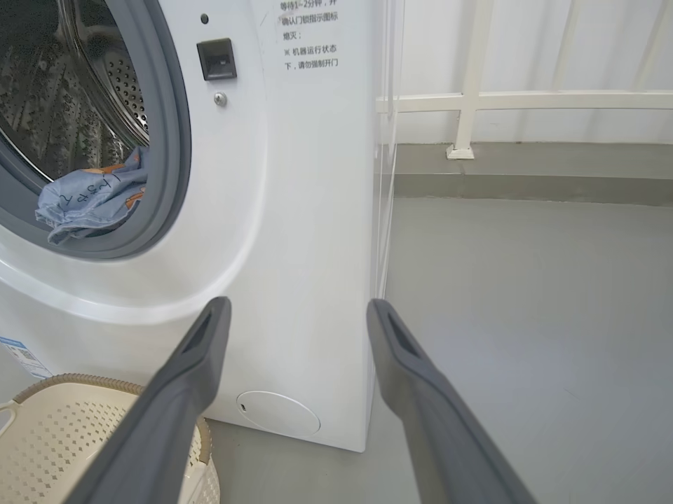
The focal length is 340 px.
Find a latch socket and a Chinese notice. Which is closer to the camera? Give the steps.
Latch socket: at (216, 58), depth ~ 20.3 cm
Chinese notice: at (311, 40), depth ~ 16.8 cm
Depths: 16.8 < 20.3
Closer to the camera: Chinese notice
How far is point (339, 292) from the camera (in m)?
0.26
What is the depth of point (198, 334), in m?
0.09
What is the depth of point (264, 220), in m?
0.24
